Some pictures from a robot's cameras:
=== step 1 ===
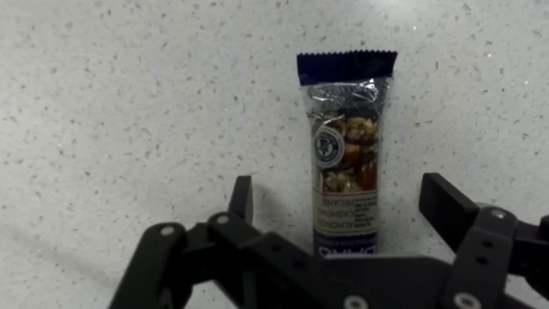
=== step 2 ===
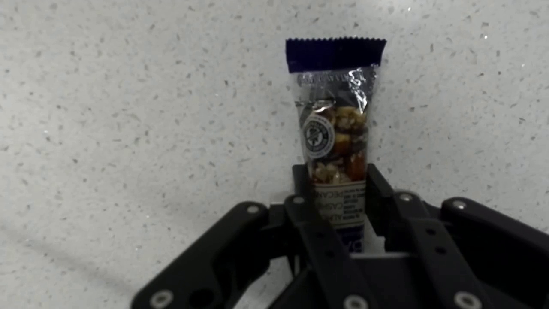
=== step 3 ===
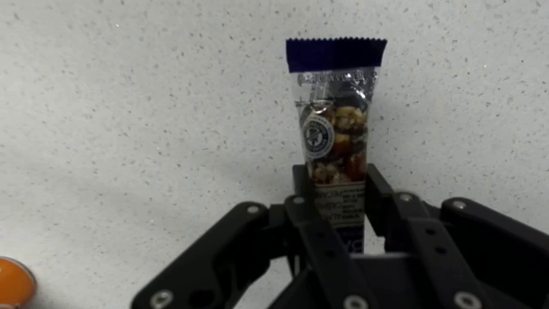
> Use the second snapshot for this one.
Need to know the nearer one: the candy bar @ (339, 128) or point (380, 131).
The candy bar @ (339, 128).
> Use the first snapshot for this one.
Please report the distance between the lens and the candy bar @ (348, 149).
151 millimeters.
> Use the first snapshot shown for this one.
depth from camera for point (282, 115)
166 millimeters.
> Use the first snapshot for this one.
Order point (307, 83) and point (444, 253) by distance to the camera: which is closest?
Point (307, 83).
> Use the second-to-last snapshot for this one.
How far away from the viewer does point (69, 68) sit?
159 millimeters.
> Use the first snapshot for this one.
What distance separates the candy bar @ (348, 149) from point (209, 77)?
79 millimeters.
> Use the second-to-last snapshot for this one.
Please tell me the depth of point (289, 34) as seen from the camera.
153 millimeters.
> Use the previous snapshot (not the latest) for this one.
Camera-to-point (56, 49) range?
157 millimeters.
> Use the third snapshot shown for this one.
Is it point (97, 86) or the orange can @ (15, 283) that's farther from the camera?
The orange can @ (15, 283).
